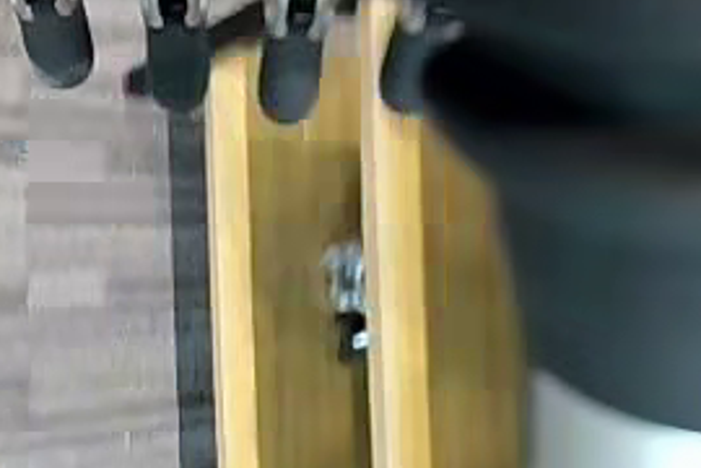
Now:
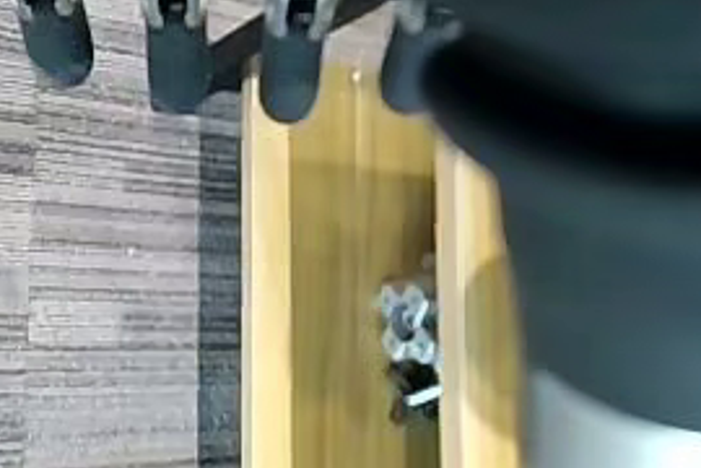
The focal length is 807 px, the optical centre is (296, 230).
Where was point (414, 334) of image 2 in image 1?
[355, 287]
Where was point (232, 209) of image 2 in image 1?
[199, 185]
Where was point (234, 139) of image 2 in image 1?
[198, 123]
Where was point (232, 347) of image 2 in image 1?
[203, 306]
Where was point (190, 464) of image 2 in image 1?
[172, 405]
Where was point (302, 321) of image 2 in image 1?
[263, 283]
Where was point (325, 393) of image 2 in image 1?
[284, 343]
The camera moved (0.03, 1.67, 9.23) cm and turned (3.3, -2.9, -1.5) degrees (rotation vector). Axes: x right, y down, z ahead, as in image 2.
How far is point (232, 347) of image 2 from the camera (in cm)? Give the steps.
Match in image 1: (203, 306)
Lens distortion: small
Corrected for the turn = (203, 306) rotated by (-3.3, 2.9, 1.5) degrees = (241, 351)
Shift in x = 241 - 232 = 9 px, too small to triangulate
Estimated depth ≈ 61.9 cm
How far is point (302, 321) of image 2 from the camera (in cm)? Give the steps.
Match in image 1: (263, 283)
Lens distortion: small
Corrected for the turn = (263, 283) rotated by (-3.3, 2.9, 1.5) degrees = (302, 329)
Shift in y = 329 - 321 = 8 px, too small to triangulate
Estimated depth ≈ 53.5 cm
